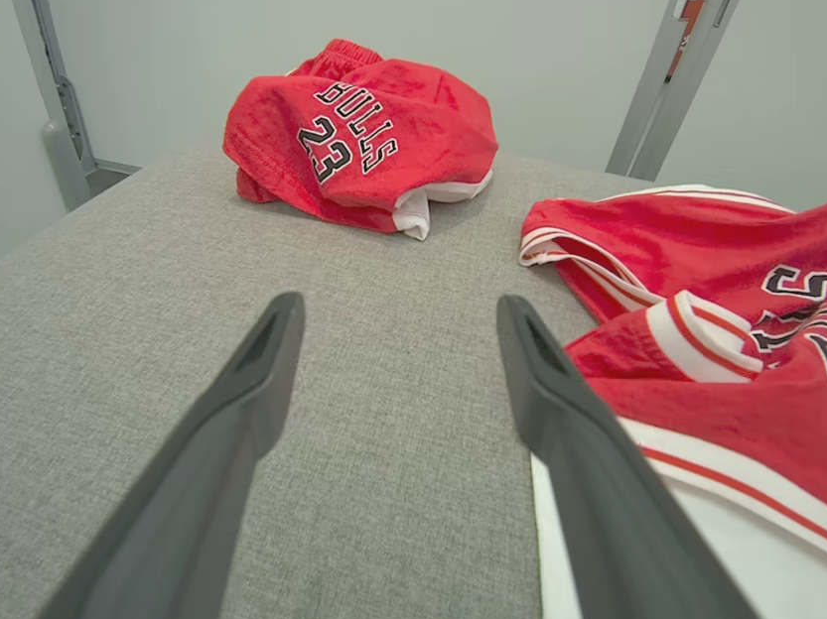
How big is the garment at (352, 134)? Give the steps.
True span ≈ 17.0 cm
Opposite edges: (234, 104), (491, 171)
Apparent span = sqrt((491 - 234)^2 + (171 - 104)^2) = 266 px
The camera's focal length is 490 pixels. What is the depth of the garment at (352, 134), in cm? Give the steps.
Depth = focal length * true span / apparent span = 490 * 17.0 / 266 = 31.3 cm
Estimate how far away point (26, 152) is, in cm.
66.9
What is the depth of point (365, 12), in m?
0.701
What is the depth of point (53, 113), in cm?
69.2
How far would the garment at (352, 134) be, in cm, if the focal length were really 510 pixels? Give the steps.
Depth = focal length * true span / apparent span = 510 * 17.0 / 266 = 32.6 cm
